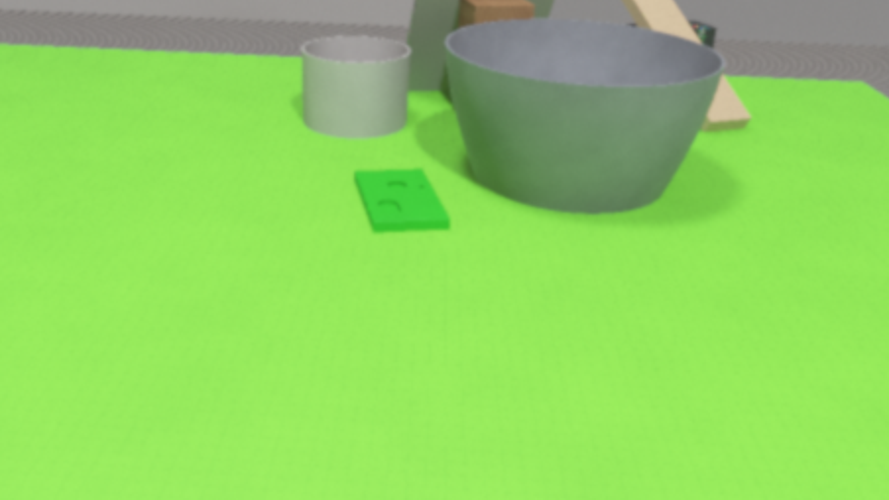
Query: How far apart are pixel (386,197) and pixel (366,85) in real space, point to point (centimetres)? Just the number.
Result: 15
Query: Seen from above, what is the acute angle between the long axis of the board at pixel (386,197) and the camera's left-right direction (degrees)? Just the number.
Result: 77
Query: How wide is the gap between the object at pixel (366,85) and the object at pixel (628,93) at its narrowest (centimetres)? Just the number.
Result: 6
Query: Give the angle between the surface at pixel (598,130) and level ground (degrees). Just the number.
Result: 77
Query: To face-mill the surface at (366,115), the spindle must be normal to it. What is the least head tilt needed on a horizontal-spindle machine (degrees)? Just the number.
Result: 1
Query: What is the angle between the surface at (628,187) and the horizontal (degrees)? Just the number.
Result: 70
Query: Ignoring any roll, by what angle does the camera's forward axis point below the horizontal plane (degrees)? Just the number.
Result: 26
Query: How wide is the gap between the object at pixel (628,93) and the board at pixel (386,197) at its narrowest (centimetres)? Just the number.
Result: 4
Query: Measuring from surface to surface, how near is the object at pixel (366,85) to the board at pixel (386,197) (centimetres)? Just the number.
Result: 10
